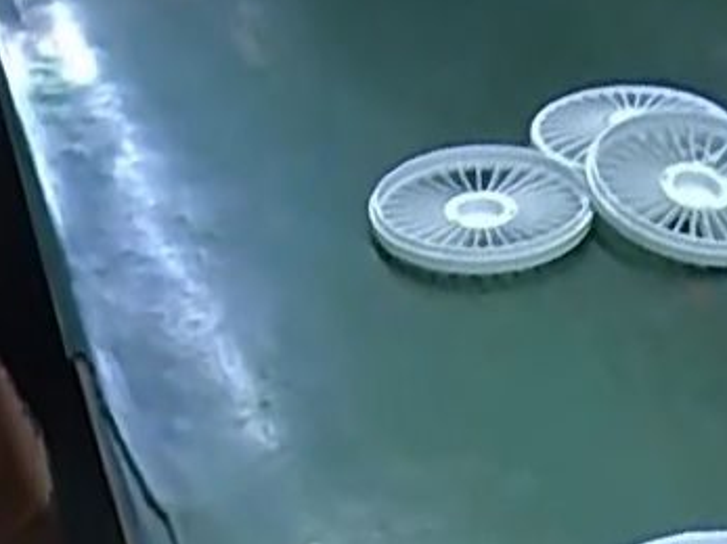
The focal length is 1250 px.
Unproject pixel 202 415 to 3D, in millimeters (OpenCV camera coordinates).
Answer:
(-56, 50, 433)

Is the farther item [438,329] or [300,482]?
[438,329]

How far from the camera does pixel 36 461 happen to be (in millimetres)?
1323

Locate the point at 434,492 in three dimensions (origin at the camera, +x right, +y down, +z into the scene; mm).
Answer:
(21, 67, 376)

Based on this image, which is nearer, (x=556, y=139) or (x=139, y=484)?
(x=139, y=484)

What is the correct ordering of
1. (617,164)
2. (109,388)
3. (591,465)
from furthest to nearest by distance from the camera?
(617,164) > (109,388) > (591,465)

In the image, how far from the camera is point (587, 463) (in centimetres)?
39.3

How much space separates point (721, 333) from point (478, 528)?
0.14 metres

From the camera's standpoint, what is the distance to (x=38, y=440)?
131.6 cm

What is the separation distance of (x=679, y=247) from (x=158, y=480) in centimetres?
22.5

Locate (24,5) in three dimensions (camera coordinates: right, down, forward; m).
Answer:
(-0.296, -0.233, 1.091)

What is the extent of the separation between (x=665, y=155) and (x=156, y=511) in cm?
26.9

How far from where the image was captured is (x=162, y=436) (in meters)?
0.42

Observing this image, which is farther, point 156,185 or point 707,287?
point 156,185

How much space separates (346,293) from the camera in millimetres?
486

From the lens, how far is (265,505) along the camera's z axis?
0.39 m

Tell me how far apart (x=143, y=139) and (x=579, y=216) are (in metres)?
0.23

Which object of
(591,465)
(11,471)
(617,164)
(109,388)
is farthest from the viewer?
(11,471)

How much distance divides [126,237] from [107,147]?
12.0 centimetres

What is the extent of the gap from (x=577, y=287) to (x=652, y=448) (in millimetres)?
103

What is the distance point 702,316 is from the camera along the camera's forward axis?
1.528ft

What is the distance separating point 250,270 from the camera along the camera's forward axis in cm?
50.6

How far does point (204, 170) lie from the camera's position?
586mm
